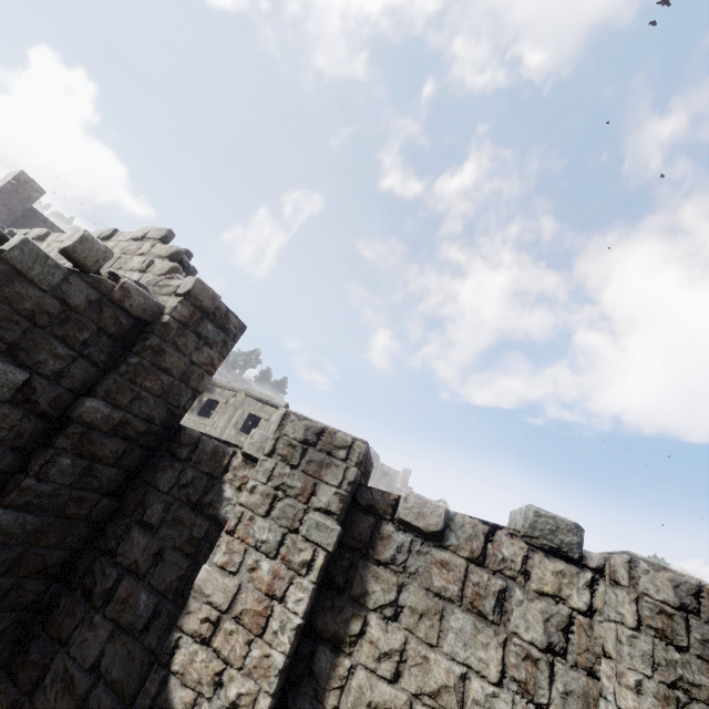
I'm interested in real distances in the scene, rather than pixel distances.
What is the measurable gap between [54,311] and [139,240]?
4.11 m

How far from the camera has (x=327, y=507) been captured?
4.29 m

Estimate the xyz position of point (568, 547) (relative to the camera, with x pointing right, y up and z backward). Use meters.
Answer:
(2.48, -2.23, -4.10)

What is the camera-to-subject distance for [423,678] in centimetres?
371

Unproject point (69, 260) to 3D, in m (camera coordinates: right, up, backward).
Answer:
(-3.58, 1.18, -4.45)

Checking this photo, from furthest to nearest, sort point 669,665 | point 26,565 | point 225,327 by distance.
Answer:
point 225,327, point 26,565, point 669,665

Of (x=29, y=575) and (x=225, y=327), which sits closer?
(x=29, y=575)

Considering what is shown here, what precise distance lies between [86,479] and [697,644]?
6934 mm

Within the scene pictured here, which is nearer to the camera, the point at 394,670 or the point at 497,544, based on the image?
the point at 394,670

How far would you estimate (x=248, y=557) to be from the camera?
4109mm

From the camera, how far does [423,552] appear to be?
429 cm

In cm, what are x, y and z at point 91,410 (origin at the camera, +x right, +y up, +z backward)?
(-336, -72, -453)

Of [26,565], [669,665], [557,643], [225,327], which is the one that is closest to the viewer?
[669,665]

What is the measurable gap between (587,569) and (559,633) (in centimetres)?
74

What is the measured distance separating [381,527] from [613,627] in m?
2.51

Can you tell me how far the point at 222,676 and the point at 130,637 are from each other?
4.73 feet

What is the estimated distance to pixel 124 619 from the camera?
4.29 meters

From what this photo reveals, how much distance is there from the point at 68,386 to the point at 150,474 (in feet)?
5.41

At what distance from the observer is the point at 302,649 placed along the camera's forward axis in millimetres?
3941

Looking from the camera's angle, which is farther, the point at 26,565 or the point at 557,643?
the point at 26,565

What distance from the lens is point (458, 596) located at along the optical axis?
4027 mm

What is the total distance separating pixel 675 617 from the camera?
3436 mm

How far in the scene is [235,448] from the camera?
5.24m
